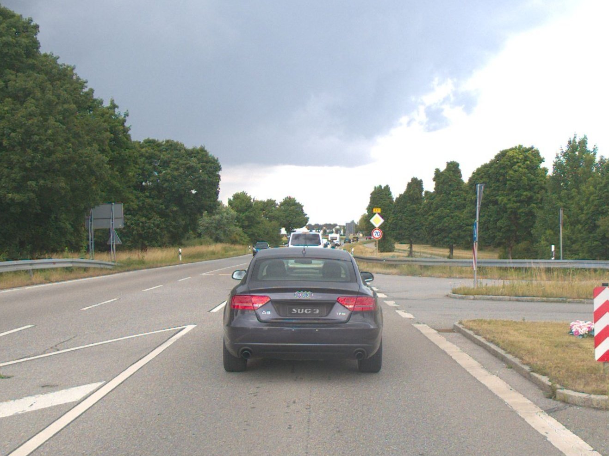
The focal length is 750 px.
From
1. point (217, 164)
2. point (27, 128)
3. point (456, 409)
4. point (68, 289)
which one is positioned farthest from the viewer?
point (217, 164)

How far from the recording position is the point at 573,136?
54.2 meters

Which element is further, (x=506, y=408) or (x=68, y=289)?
(x=68, y=289)

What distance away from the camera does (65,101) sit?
1317 inches

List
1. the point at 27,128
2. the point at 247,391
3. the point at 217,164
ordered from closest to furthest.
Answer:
1. the point at 247,391
2. the point at 27,128
3. the point at 217,164

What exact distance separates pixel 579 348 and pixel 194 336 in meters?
5.73

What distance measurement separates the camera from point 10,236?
35.6m

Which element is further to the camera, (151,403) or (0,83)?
(0,83)

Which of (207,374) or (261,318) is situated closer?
(261,318)

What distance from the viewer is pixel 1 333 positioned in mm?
12125

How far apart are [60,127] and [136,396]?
26748 millimetres

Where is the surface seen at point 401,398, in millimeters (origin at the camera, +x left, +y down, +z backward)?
(-948, 1591, -7277)

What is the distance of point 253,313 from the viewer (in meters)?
7.75

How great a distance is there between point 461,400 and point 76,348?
5.70 metres

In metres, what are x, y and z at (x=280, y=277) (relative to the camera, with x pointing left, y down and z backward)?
(0.26, 0.52, -8.15)

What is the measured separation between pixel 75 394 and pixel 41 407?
1.76ft

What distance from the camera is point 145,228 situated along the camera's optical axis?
6427 cm

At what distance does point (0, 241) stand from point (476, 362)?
1203 inches

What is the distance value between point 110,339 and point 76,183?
92.0ft

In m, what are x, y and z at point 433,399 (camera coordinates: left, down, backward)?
(-1.24, 1.57, -7.13)

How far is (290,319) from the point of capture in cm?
770

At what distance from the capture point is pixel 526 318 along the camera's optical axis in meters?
14.7

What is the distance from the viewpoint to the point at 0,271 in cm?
2342
